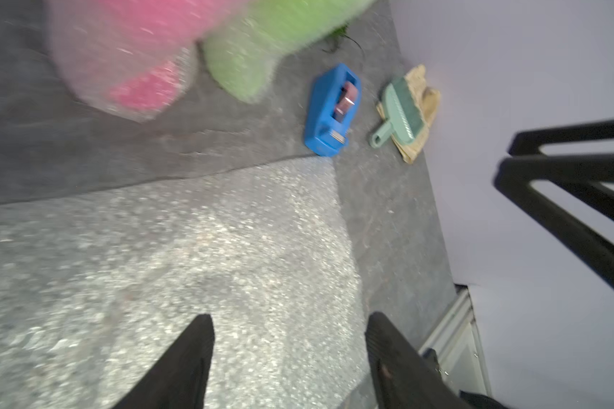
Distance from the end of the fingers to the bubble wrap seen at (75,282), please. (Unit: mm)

190 millimetres

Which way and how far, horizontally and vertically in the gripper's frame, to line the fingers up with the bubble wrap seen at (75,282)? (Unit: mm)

164 millimetres left, then 57 millimetres down

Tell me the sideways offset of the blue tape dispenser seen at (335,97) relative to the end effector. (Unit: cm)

7.0 centimetres right

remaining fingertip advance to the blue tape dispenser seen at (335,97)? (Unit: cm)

28.8 centimetres

